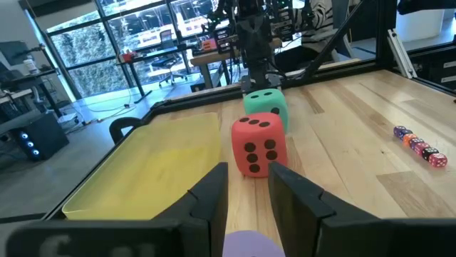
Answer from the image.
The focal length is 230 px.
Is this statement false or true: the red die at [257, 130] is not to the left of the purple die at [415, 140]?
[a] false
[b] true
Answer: a
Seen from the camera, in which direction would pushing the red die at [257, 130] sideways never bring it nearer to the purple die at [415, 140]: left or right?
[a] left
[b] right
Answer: a
